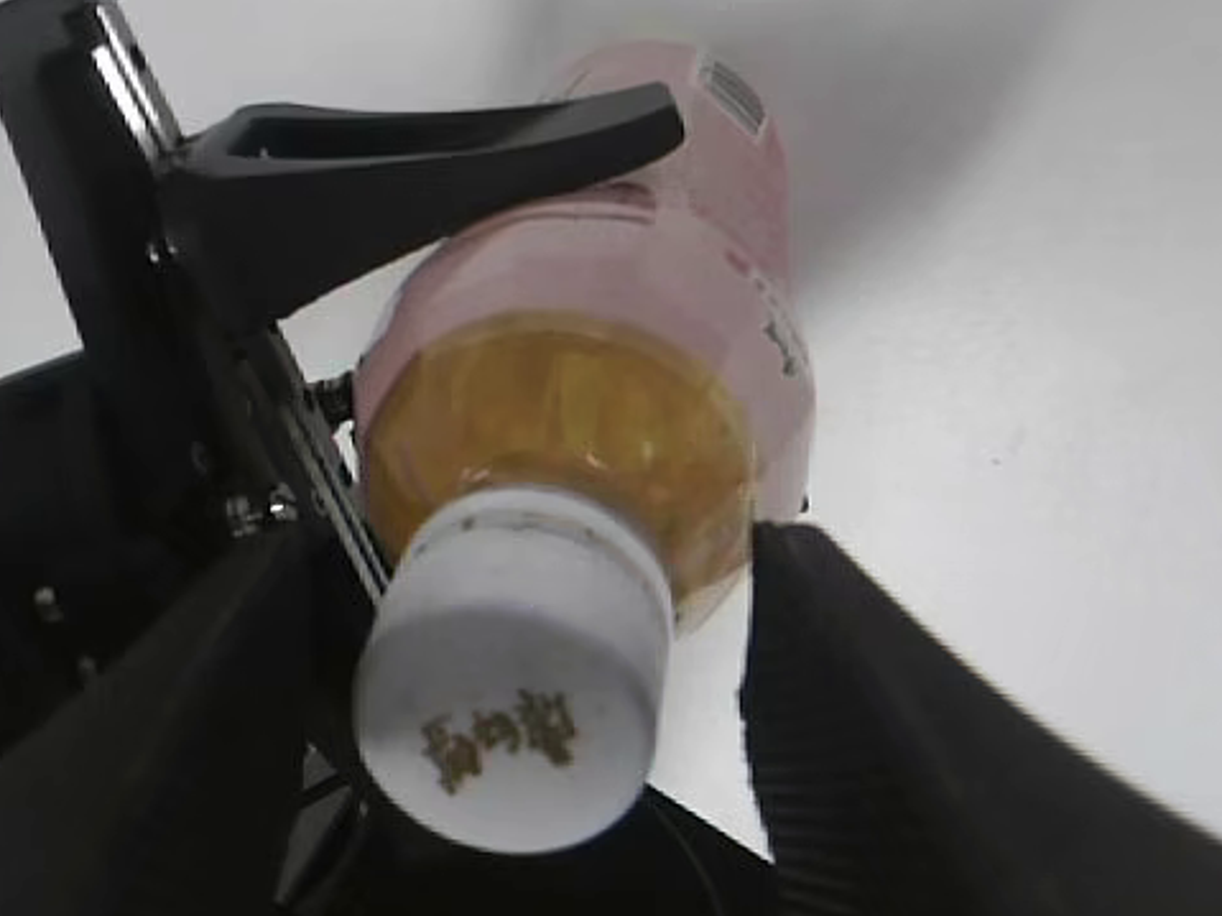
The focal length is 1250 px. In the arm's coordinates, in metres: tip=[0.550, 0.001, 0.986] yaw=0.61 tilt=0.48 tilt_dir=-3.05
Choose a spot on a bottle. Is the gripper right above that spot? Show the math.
Bottle: at (598, 366)
Spot straight below the gripper: (526, 617)
Gap right in the image ≈ 0.000 m
Gap up in the image ≈ 0.021 m
Image right, in the arm's axes = (cos(yaw), sin(yaw)) = (cos(0.61), sin(0.61)) = (0.820, 0.573)
Image up, in the arm's axes = (-sin(yaw), cos(yaw)) = (-0.573, 0.820)
Move = gap right × image right + gap up × image up = 0.000 × (0.820, 0.573) + 0.021 × (-0.573, 0.820) = (-0.012, 0.017) m
Goal = tip + move = (0.550, 0.001) + (-0.012, 0.017) = (0.538, 0.018) m
Length of the move = √((-0.012)² + 0.017²) = 0.021 m
Lined up (within 0.02 m)? 0.021 ≥ 0.02, so no
